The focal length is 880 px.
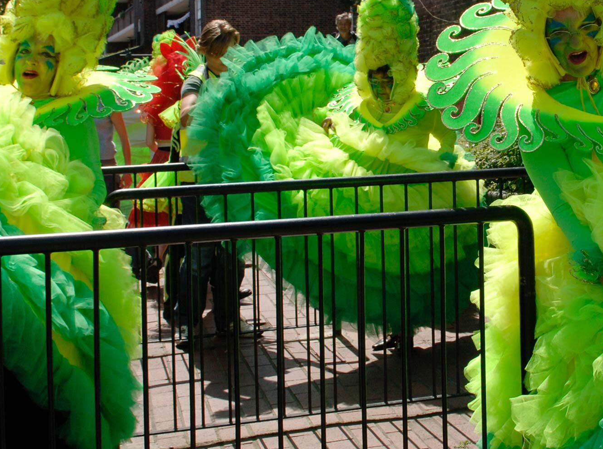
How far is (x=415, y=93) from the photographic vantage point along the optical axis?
5393 millimetres

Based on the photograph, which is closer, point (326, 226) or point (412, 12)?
point (326, 226)

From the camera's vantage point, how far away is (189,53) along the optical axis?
25.4ft

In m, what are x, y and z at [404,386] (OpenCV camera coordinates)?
(0.37, 0.57, 3.10)

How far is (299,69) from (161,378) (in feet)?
7.75

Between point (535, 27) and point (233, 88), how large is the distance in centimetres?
355

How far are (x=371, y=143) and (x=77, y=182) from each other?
204 centimetres

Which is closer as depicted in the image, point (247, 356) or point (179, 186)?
point (179, 186)

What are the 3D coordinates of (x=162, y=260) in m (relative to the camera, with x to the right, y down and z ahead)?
(-1.14, 0.29, 7.36)

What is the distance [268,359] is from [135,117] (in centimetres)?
595

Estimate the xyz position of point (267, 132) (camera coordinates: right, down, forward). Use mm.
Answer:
(-224, -615, 5894)

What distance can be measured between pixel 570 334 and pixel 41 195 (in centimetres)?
205

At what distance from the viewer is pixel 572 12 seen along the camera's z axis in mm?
2649

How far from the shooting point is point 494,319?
301 centimetres

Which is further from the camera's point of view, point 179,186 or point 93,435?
point 179,186

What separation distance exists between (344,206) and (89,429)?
7.81 ft

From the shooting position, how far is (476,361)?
3.12m

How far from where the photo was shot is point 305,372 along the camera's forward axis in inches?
215

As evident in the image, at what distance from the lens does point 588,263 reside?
2623 mm

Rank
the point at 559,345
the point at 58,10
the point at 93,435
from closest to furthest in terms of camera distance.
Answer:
1. the point at 559,345
2. the point at 93,435
3. the point at 58,10

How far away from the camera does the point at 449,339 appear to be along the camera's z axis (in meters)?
6.03

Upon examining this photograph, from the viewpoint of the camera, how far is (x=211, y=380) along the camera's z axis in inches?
212

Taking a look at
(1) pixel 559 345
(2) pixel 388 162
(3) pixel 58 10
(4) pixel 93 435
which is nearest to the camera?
(1) pixel 559 345
